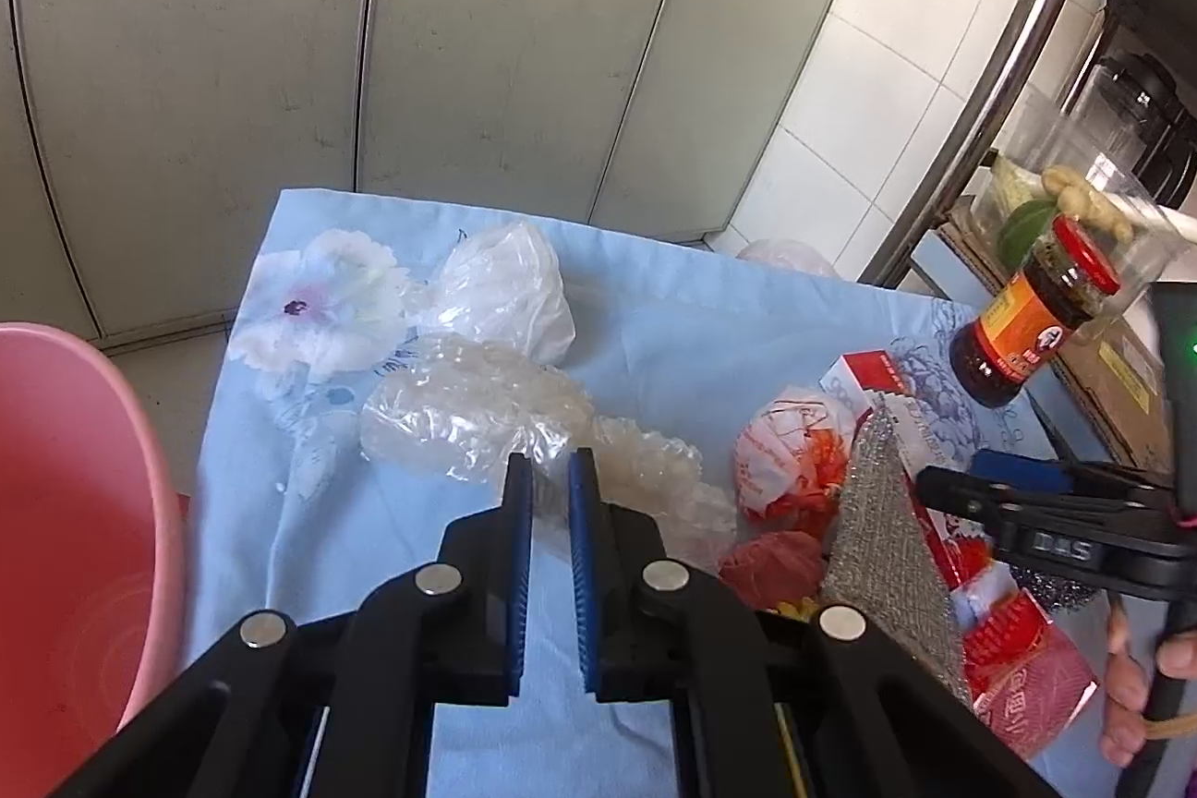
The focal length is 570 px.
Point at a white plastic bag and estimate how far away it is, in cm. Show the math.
Location: (501, 296)
Edge pixels: (437, 269), (568, 302)
Size in the image = √((568 - 437)² + (302 - 269)²) = 135 px
Real size ≈ 5.3 cm
Depth = focal length · real size / size in the image = 570 · 5.3 / 135 = 22.4 cm
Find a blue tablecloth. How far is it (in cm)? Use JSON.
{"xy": [705, 338], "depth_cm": 28.4}
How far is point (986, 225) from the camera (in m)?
0.414
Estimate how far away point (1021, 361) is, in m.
0.283
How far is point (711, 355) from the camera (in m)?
0.278
